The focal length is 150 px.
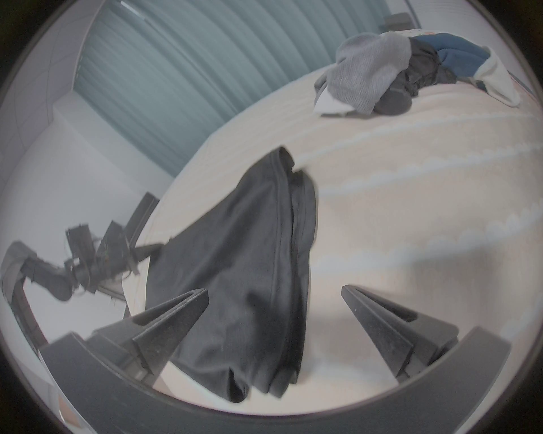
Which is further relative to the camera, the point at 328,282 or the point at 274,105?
the point at 274,105

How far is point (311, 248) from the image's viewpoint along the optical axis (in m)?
0.123

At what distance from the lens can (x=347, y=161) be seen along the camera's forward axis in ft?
0.493

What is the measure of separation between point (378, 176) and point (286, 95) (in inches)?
26.03

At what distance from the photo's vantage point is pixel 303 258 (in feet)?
0.394

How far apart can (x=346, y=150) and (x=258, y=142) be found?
23.9cm

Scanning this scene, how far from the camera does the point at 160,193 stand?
1950mm

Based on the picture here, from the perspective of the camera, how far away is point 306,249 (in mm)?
124

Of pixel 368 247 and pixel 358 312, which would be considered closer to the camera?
pixel 358 312

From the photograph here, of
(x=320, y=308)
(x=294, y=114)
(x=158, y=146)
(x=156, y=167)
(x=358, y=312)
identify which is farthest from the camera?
(x=156, y=167)

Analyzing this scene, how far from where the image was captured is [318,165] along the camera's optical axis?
0.567 feet

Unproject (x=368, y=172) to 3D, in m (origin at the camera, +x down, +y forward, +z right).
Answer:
(-0.046, 0.128, 0.097)

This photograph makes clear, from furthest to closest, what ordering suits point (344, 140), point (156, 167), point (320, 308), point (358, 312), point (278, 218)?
1. point (156, 167)
2. point (344, 140)
3. point (278, 218)
4. point (320, 308)
5. point (358, 312)

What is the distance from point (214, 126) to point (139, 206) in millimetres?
1562

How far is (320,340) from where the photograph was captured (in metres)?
0.080

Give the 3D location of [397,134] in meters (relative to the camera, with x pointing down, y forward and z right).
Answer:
(-0.099, 0.126, 0.150)

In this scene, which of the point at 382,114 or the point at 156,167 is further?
the point at 156,167

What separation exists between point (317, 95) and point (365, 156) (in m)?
0.226

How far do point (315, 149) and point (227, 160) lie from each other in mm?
284

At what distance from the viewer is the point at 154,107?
3.726 ft

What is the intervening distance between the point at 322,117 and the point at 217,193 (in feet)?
0.874

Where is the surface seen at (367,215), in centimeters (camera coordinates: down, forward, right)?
(-0.2, 10.9, 8.0)

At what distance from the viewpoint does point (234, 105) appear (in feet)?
3.881
